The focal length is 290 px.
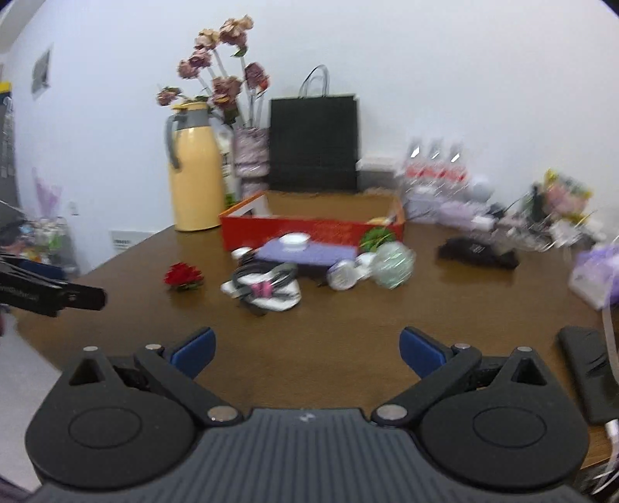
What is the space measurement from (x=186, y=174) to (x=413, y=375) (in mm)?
606

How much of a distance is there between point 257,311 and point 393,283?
19.2 cm

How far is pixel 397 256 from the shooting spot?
1.297 ft

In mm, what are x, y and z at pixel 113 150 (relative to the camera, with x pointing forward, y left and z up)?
(1051, 916, 512)

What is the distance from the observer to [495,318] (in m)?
0.320

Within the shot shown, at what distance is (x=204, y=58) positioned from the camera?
0.574 m

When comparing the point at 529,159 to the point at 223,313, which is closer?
the point at 223,313

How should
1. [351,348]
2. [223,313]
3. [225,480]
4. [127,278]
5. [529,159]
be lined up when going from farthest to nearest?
[529,159], [127,278], [223,313], [351,348], [225,480]

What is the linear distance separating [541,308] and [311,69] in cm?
84.9

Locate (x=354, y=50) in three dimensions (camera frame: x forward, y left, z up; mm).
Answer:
(685, -133, 621)

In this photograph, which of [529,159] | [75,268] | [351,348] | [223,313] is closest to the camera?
[351,348]

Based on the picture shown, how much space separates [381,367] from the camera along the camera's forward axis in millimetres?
264

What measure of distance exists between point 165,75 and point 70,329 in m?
1.013

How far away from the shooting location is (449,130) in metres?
0.708

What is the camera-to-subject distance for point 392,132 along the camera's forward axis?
763 millimetres

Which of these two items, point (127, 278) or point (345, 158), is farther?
point (345, 158)

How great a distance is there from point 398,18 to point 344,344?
0.890m

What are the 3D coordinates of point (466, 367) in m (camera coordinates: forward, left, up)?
(0.072, -0.046, -0.032)

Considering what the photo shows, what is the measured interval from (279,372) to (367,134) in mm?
735

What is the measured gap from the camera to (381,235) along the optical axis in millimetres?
461

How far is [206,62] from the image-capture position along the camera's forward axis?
0.588 metres

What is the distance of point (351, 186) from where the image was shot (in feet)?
2.465

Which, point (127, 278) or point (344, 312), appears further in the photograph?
point (127, 278)
